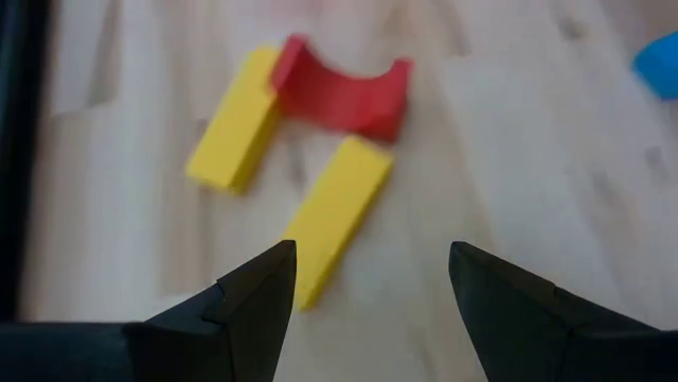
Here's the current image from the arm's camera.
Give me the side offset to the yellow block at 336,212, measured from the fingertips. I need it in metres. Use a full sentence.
For the fingers to line up with the yellow block at 336,212, the hand should shift 0.013 meters left.

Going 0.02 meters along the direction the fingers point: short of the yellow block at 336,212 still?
Yep.

